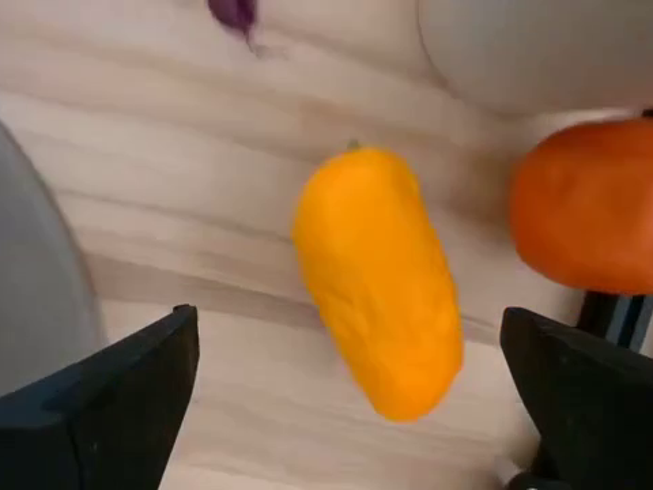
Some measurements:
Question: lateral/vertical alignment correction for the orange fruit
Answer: 3.7 in right, 0.7 in up

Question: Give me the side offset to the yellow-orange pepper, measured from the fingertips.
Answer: 0.5 in right

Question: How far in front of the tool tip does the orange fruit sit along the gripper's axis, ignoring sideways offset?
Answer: 2.1 in

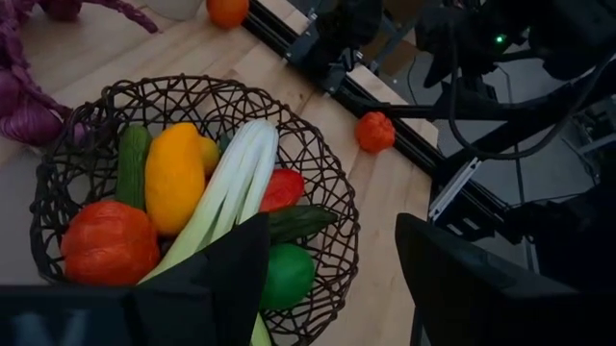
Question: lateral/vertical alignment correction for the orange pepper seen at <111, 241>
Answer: 6.5 in left, 2.9 in down

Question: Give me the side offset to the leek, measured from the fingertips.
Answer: 3.6 in left

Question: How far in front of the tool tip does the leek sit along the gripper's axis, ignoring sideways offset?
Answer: 8.0 in

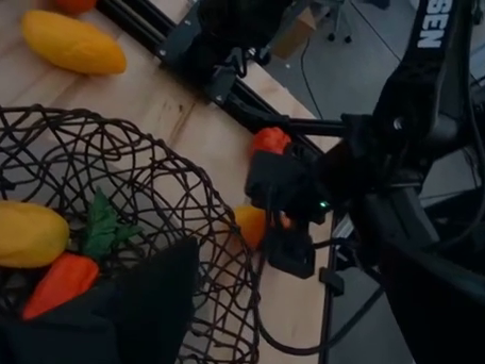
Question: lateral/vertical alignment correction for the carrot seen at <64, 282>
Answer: 6.9 in left, 4.4 in down

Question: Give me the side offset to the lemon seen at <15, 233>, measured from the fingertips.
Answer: 8.1 in left

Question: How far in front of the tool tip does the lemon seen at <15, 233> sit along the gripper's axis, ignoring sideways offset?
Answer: 5.7 in

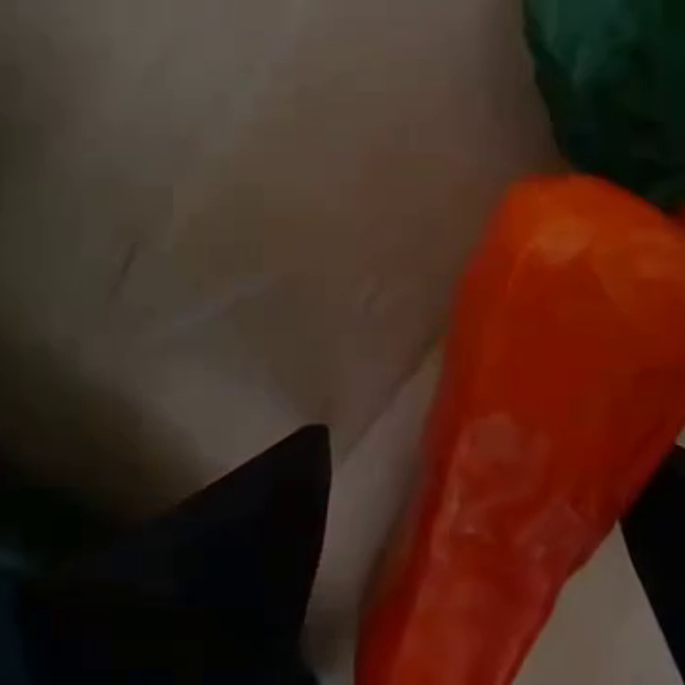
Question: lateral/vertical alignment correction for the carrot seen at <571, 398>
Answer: 0.3 in right, 1.0 in up

